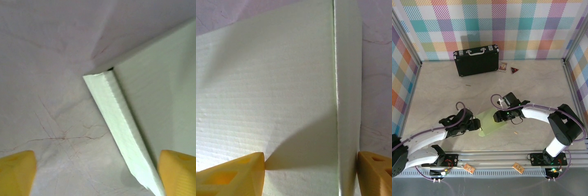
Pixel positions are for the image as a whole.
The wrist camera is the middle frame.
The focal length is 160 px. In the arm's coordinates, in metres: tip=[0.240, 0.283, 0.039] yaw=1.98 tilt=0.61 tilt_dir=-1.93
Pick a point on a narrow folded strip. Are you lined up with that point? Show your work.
Narrow folded strip: pixel (347, 82)
Spot straight below the gripper: (310, 161)
Gap right in the image ≈ 0.023 m
Gap up in the image ≈ 0.043 m
Image right, in the arm's axes = (cos(yaw), sin(yaw)) = (cos(1.98), sin(1.98)) = (-0.398, 0.917)
Image up, in the arm's axes = (-sin(yaw), cos(yaw)) = (-0.917, -0.398)
Move = gap right × image right + gap up × image up = 0.023 × (-0.398, 0.917) + 0.043 × (-0.917, -0.398) = (-0.049, 0.004) m
New position = tip + move = (0.240, 0.283) + (-0.049, 0.004) = (0.191, 0.287) m
Length of the move = √((-0.049)² + 0.004²) = 0.049 m
Lined up (within 0.02 m)? 0.049 ≥ 0.02, so no
